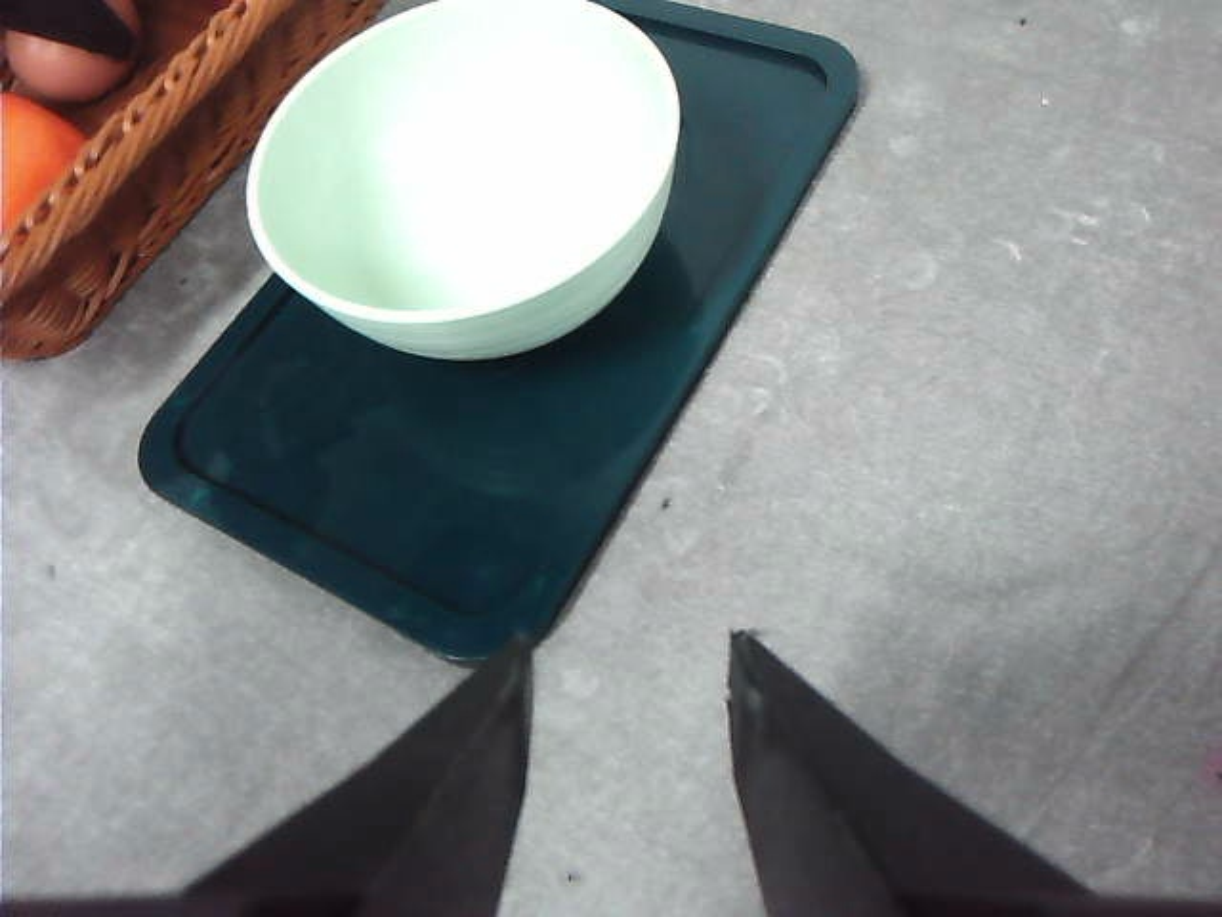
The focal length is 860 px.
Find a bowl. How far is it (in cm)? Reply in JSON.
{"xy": [461, 180], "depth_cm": 31.4}
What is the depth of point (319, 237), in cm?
28.0
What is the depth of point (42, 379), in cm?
32.3
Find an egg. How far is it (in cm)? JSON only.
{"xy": [58, 71], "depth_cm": 35.9}
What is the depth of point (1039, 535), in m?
0.245
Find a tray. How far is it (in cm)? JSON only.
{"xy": [447, 495], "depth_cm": 27.4}
